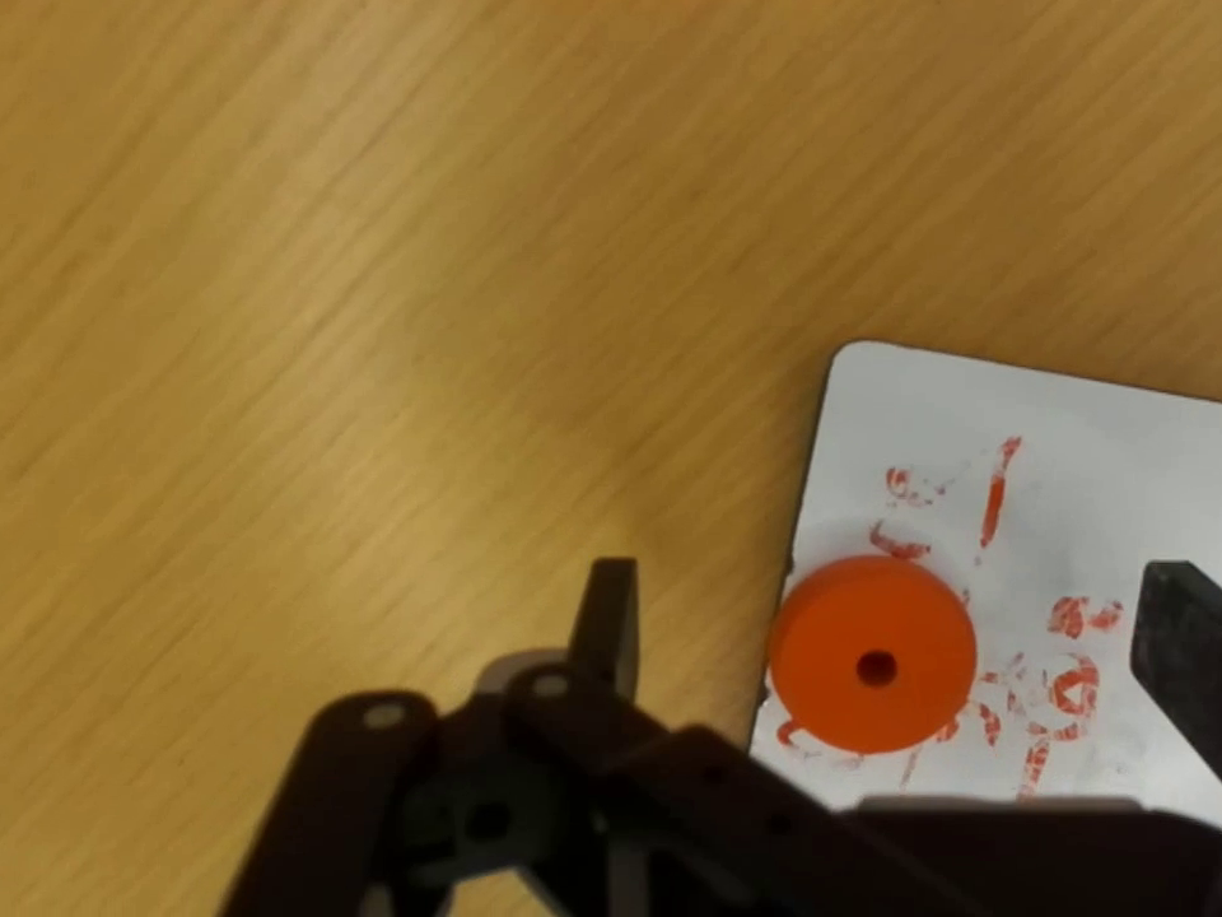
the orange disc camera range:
168 mm
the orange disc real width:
37 mm
